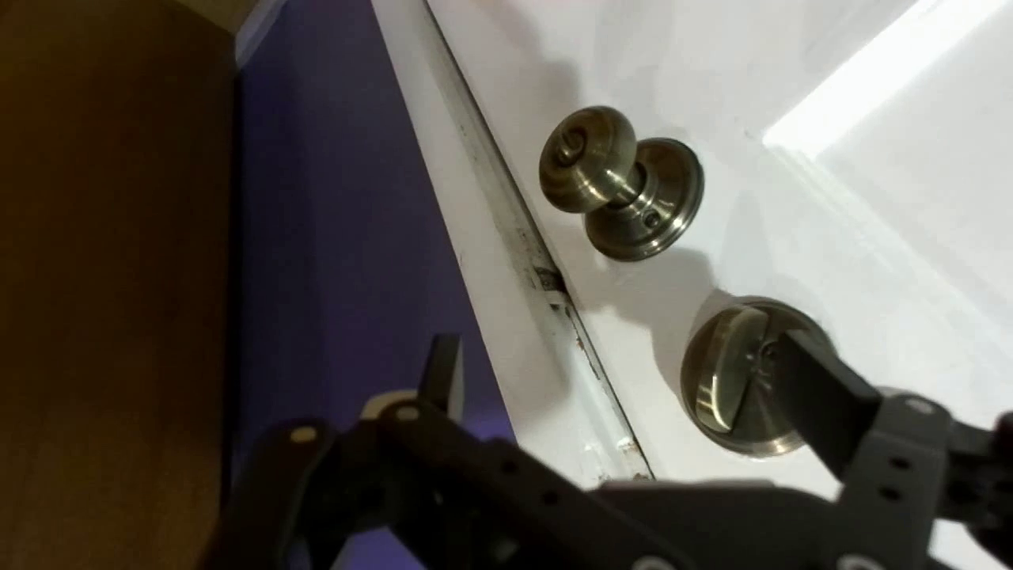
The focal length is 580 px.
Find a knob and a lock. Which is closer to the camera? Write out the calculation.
Knob: pixel (613, 179), depth: about 25.8 cm
Lock: pixel (730, 402), depth: about 22.5 cm
Compare the depths: 22.5 < 25.8
Answer: lock
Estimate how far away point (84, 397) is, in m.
0.45
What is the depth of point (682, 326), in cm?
26.5
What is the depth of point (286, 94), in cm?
75.6
